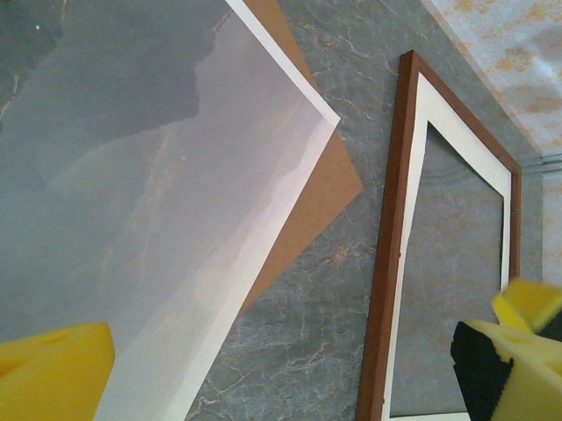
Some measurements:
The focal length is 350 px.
**Question:** Depth to the surface at column 476, row 254, please.
**Answer:** 46.3cm.

**Question:** Which one is deeper in the image, the surface at column 226, row 161 or the surface at column 416, row 294?
**Answer:** The surface at column 416, row 294.

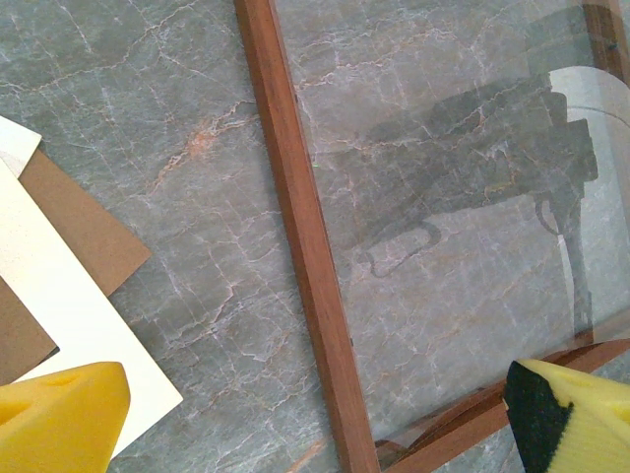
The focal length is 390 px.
**Question:** Depth to the surface at column 387, row 81, please.
**Answer:** 23.8cm.

**Question:** Which one is deeper in the image, the surface at column 206, row 71 or the surface at column 487, row 429?
**Answer:** The surface at column 487, row 429.

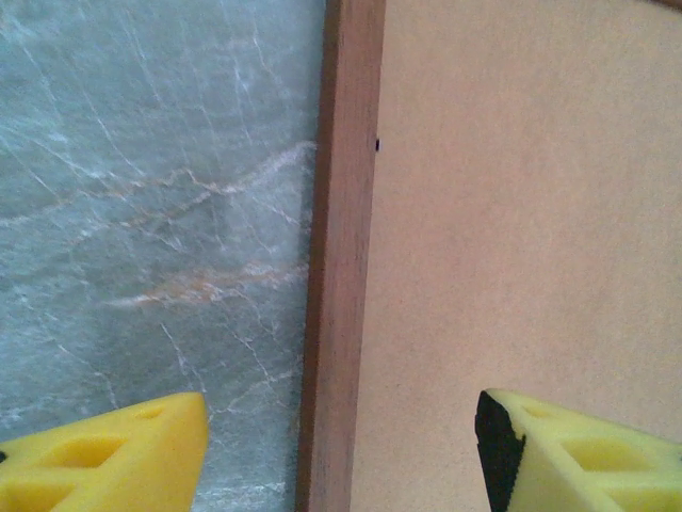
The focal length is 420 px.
**Question:** Depth to the surface at column 277, row 363, please.
**Answer:** 14.4cm.

**Question:** Which one is deeper in the image, the surface at column 391, row 484 or the surface at column 54, row 336?
**Answer:** The surface at column 391, row 484.

